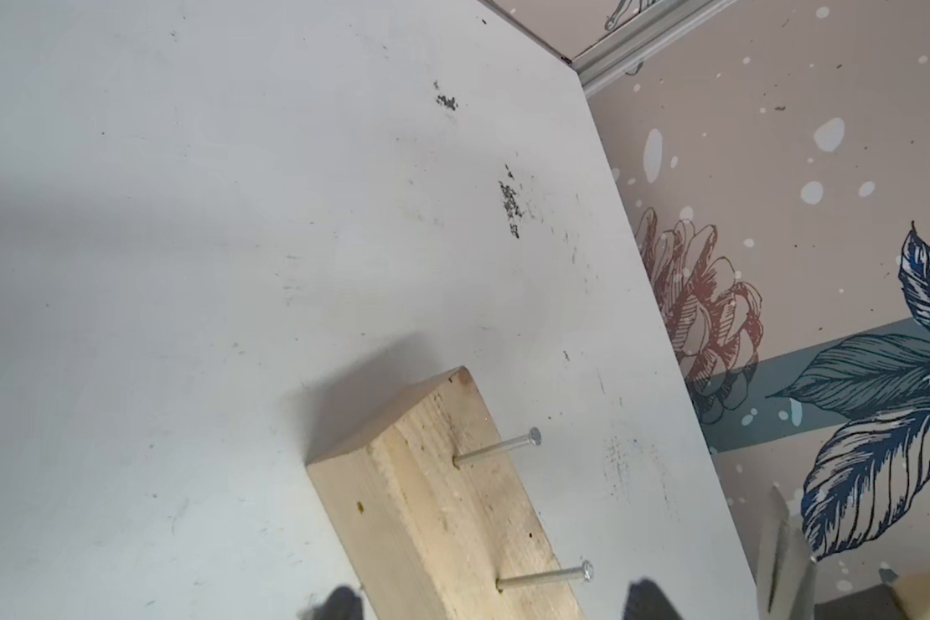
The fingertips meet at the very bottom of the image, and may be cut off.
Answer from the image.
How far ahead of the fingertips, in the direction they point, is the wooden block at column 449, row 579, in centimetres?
About 8.9 centimetres along the axis.
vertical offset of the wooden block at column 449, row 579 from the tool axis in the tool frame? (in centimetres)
Shift 11.0 centimetres down.
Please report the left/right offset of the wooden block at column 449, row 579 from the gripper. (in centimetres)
Looks like 1.7 centimetres left.
